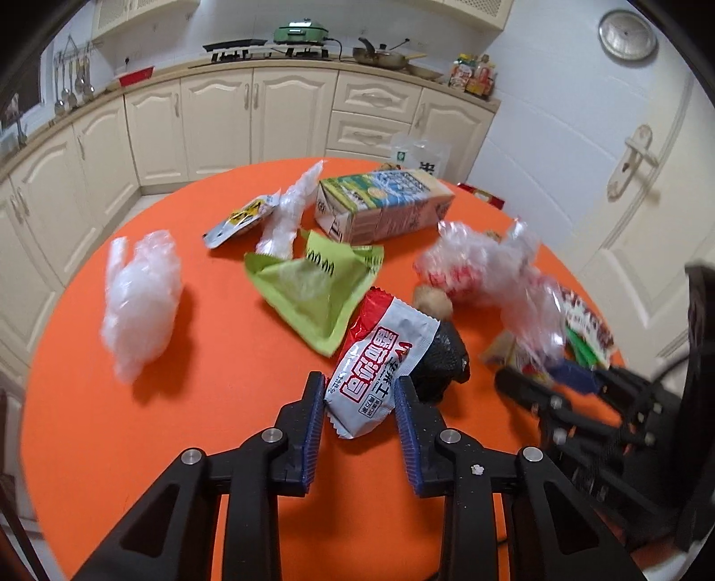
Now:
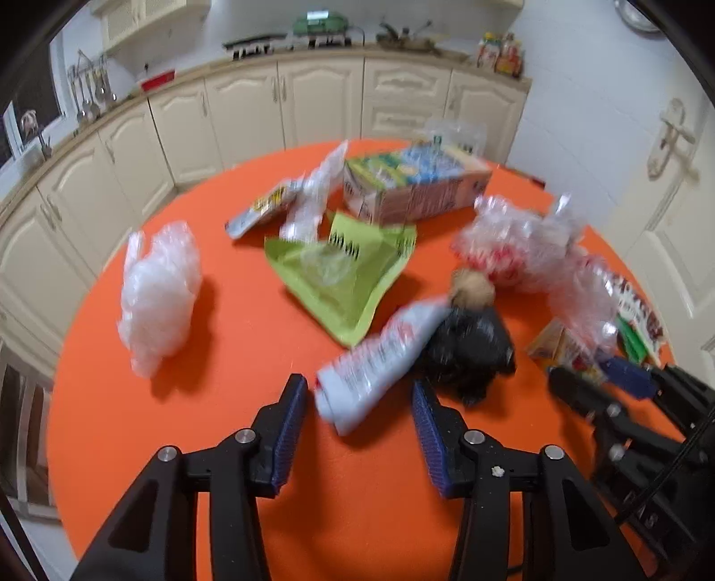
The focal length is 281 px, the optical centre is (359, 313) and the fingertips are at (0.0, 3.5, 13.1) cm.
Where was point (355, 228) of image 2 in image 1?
[330, 247]
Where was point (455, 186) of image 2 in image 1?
[419, 208]
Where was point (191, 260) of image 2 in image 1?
[174, 269]
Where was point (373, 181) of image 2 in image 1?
[345, 202]
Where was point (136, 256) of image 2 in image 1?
[119, 262]
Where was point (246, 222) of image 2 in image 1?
[223, 234]
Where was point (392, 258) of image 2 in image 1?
[361, 274]
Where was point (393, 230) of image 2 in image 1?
[362, 248]
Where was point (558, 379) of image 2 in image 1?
[503, 378]
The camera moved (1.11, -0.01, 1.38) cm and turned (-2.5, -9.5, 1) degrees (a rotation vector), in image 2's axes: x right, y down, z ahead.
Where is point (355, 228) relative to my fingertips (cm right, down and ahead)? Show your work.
Same point in image 1: (330, 247)
Lens distortion: small
With the camera's turn undone = (330, 247) rotated by (2.5, 9.5, -1) degrees = (375, 234)
Disparity in x = 375 - 355 = 20 px
Pixels from centre = 375 - 359 = 16 px
Depth = (focal length · move right - pixels from centre · move ahead) / disparity = (281 · 1.11 - 16 · 1.38) / 20 = (311.91 - 22.08) / 20 = 289.83 / 20 = 14.5 cm
Right of the camera = (x - centre x) · depth / focal length = (355 - 359) · 14.5 / 281 = -0.2 cm
Down from the camera = (y - centre y) · depth / focal length = (228 - 313) · 14.5 / 281 = -4.4 cm
From the fingertips = (right, down, depth) - fingertips = (-0.2, -4.4, 14.5) - (0.0, 3.5, 13.1) = (-0.2, -7.9, 1.4) cm
Is that point where the fingertips would close? no
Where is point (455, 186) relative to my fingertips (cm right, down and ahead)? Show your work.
Same point in image 1: (419, 208)
Lens distortion: too large to triangulate
Depth ≈ 19.1 cm
Right of the camera ≈ 7.3 cm
Down from the camera ≈ -9.8 cm
From the fingertips = (right, down, depth) - fingertips = (7.3, -9.8, 19.1) - (0.0, 3.5, 13.1) = (7.3, -13.3, 6.0) cm
Is that point where the fingertips would close? no
